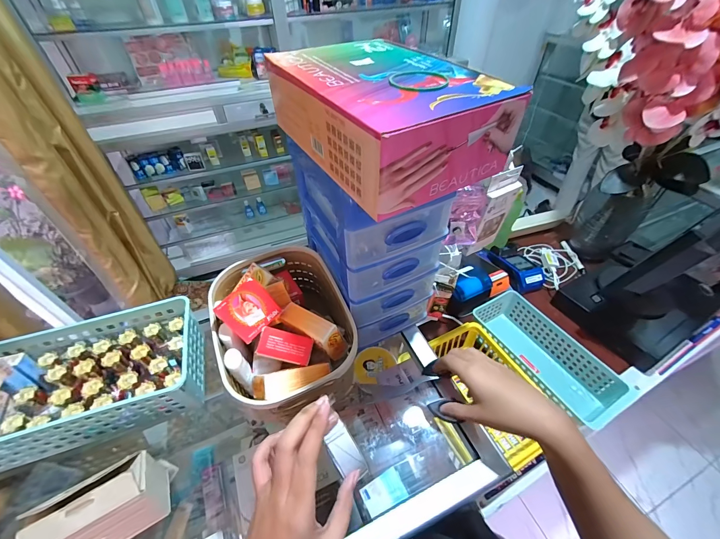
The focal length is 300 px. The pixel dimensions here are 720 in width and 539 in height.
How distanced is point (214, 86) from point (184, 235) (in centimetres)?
81.1

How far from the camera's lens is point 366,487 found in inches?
17.19

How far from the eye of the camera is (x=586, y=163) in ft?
6.58

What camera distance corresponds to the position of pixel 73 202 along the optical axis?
1042 mm

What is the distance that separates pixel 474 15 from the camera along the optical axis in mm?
1742

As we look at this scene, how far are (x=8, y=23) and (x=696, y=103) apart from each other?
178.7cm

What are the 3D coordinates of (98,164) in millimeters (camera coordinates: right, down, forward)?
(-1043, -420, 1217)

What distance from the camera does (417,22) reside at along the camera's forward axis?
5.684 ft

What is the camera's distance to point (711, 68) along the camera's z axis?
53.7 cm

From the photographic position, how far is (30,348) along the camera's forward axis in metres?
0.39

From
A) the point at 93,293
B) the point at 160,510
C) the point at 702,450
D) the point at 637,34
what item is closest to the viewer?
the point at 160,510

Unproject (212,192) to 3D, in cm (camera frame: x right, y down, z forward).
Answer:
(-77.9, -41.1, 161.4)

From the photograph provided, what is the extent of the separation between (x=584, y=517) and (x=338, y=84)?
47.2 cm

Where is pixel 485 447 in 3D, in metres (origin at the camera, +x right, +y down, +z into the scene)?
(0.153, 0.218, 0.372)

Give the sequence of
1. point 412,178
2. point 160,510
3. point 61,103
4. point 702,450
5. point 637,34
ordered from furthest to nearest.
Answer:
1. point 702,450
2. point 61,103
3. point 637,34
4. point 160,510
5. point 412,178

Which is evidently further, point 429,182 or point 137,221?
point 137,221

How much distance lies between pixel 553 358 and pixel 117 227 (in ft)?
5.38

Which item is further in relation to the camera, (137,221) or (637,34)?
(137,221)

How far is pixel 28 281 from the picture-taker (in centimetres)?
101.5

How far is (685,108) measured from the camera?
0.58 metres

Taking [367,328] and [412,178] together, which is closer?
[412,178]

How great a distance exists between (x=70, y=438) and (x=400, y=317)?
0.43 meters

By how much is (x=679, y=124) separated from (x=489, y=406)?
2.329ft
